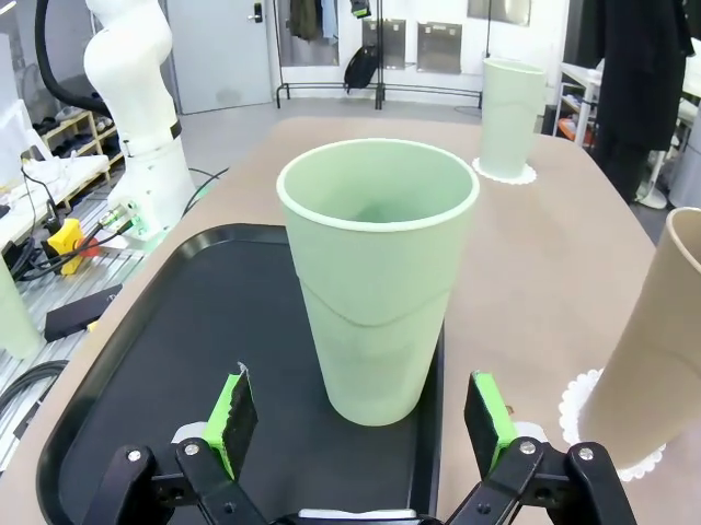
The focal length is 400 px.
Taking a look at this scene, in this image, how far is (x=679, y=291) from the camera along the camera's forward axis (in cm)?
13.1

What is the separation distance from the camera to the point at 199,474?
8.1 centimetres

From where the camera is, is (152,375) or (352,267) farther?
(152,375)

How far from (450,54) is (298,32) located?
4.724 ft

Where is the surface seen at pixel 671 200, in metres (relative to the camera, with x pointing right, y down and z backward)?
(2.276, -0.543, -2.145)

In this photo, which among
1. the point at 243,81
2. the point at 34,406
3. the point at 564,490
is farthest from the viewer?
the point at 243,81

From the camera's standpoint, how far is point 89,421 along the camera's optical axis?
0.235 meters

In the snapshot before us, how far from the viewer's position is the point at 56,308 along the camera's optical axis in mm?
536

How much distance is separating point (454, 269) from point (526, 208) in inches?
13.42

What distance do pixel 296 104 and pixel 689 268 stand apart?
13.311 ft

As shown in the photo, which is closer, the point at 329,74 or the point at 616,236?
the point at 616,236

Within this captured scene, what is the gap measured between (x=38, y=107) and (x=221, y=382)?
3514 millimetres

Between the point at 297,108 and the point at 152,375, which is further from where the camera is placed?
the point at 297,108

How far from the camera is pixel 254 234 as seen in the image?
15.85 inches

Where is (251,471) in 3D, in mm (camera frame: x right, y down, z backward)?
(-62, 120, -218)

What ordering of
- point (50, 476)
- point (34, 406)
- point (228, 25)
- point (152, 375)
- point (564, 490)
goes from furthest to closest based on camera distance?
point (228, 25) > point (34, 406) > point (152, 375) > point (50, 476) > point (564, 490)

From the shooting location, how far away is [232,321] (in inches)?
12.46

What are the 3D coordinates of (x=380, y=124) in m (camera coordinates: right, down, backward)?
(0.050, -0.276, -0.680)

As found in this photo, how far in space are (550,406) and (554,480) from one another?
0.629ft

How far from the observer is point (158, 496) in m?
0.084

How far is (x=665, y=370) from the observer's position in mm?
146

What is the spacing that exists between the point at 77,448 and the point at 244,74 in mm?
4108

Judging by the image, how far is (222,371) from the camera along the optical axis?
0.277 m
